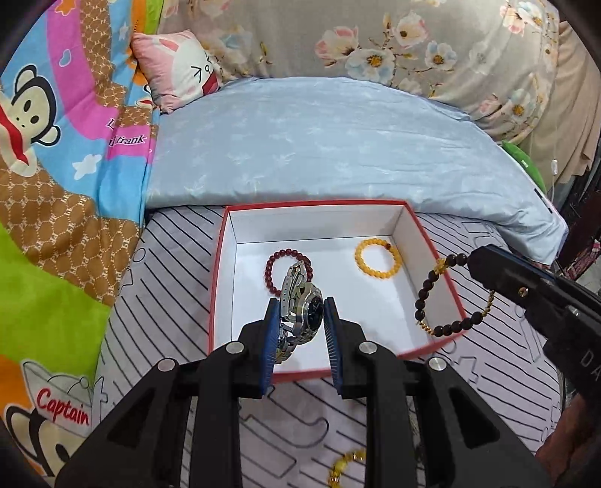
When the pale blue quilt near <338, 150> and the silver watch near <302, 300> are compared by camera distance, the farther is the pale blue quilt.
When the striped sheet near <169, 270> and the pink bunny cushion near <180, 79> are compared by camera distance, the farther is the pink bunny cushion.
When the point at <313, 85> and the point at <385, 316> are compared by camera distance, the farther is the point at <313, 85>.
